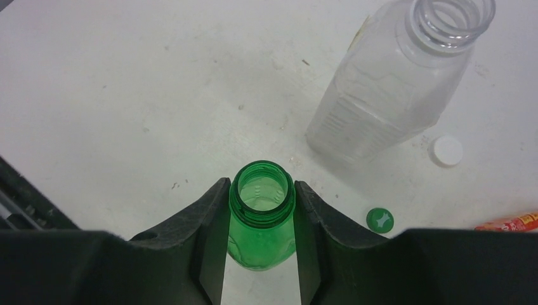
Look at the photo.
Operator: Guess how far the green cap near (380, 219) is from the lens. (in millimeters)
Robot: 322 mm from the camera.
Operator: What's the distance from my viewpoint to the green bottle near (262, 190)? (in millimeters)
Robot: Depth: 134 mm.
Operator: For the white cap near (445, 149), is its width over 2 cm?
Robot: yep
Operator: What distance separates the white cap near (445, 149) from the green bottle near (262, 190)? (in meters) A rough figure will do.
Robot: Somewhere around 0.31 m.
